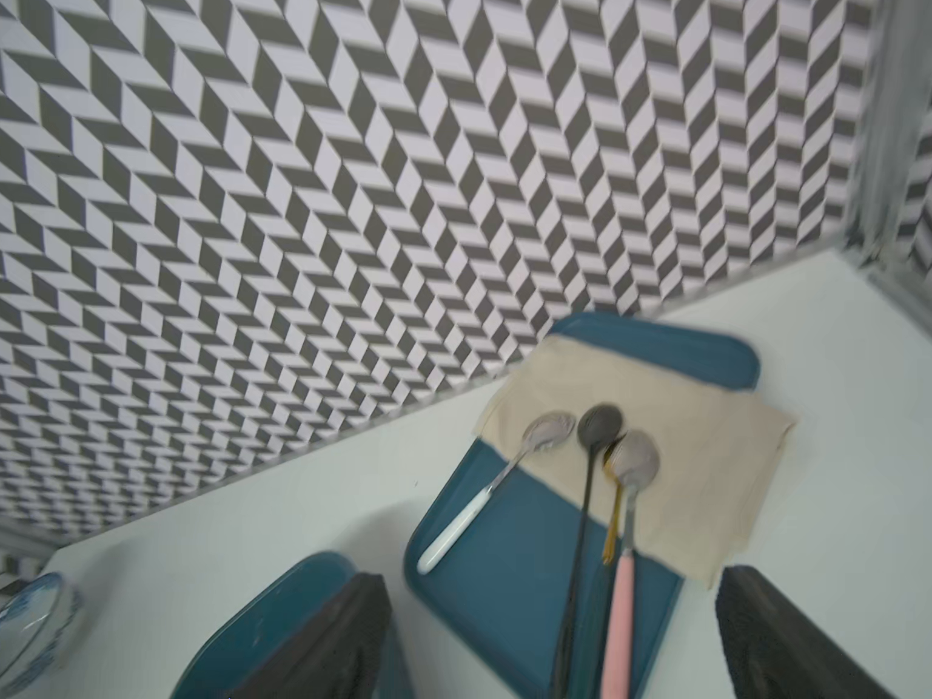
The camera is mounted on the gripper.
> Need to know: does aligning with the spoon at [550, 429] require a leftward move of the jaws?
no
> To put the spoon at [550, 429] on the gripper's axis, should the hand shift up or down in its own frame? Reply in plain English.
In the gripper frame, pointing straight at the spoon at [550, 429] requires the gripper to move down.
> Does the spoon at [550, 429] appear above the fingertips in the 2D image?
Yes.
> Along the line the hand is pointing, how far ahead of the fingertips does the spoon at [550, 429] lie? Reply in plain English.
The spoon at [550, 429] lies ahead of the gripper tips, along the gripper axis, by 24.8 cm.
